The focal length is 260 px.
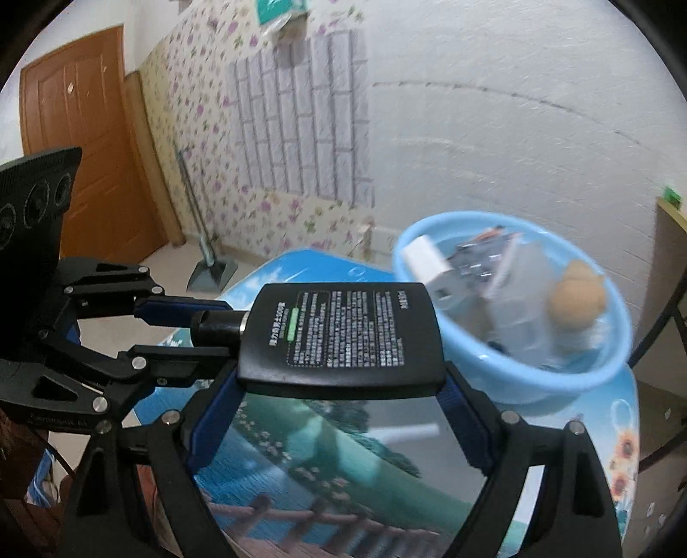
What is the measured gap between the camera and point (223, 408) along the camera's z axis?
0.259ft

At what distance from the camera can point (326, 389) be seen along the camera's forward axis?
3.52 inches

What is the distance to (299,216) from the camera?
3.375 feet

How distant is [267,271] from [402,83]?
23.71 inches

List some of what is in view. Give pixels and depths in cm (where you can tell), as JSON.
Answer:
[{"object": "dustpan", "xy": [213, 271], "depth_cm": 128.3}, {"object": "light blue basin", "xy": [558, 382], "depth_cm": 11.1}, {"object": "wooden door", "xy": [86, 150]}, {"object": "white box", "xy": [425, 262], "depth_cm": 18.0}]

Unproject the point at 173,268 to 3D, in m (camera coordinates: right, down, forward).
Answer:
(-1.120, -0.140, 1.509)

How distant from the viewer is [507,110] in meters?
0.431

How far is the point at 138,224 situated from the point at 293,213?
1432 millimetres

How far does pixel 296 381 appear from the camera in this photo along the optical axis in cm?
8.9

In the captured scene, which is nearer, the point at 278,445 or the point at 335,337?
the point at 335,337

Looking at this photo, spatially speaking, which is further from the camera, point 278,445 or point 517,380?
point 278,445

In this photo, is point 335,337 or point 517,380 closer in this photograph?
point 335,337

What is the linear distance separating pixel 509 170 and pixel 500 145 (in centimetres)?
6.8

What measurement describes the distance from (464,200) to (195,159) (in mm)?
1351

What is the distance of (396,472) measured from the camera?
164mm

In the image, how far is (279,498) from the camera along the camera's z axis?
0.150m

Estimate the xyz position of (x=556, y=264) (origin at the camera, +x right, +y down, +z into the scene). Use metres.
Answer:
(0.269, -0.031, 0.247)

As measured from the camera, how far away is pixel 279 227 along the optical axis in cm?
113.4
